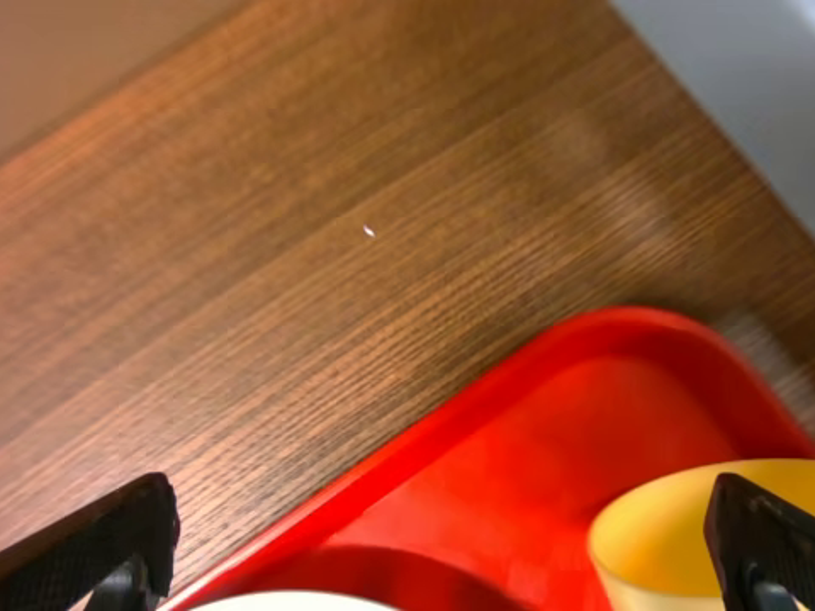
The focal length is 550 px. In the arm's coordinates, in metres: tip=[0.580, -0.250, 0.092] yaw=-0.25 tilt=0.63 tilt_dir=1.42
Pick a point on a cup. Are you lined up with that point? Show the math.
Cup: pixel (646, 537)
Going straight down, the gripper lands at: (461, 453)
Offset right in the picture ≈ 0.055 m
Offset up in the picture ≈ -0.022 m
Picture right, in the arm's axes = (cos(yaw), sin(yaw)) = (cos(-0.25), sin(-0.25)) = (0.969, -0.247)
Picture up, in the arm's axes = (-sin(yaw), cos(yaw)) = (0.247, 0.969)
Move = offset right × picture right + offset up × picture up = 0.055 × (0.969, -0.247) + (-0.022) × (0.247, 0.969) = (0.048, -0.035) m
Goal = tip + move = (0.580, -0.250) + (0.048, -0.035) = (0.628, -0.285) m
Distance to move = √(0.048² + (-0.035)²) = 0.059 m
Lined up (within 0.02 m)? 0.059 ≥ 0.02, so no
